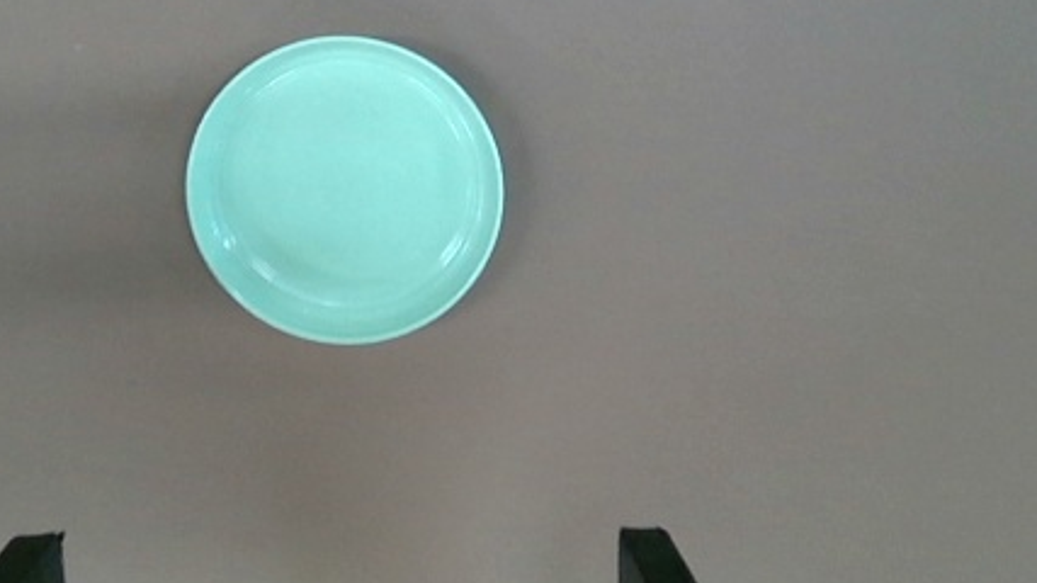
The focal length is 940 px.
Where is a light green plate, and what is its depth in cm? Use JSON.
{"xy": [346, 190], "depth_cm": 61.0}
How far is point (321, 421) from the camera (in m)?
0.659
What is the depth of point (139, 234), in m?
0.628
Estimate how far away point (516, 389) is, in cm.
64.7
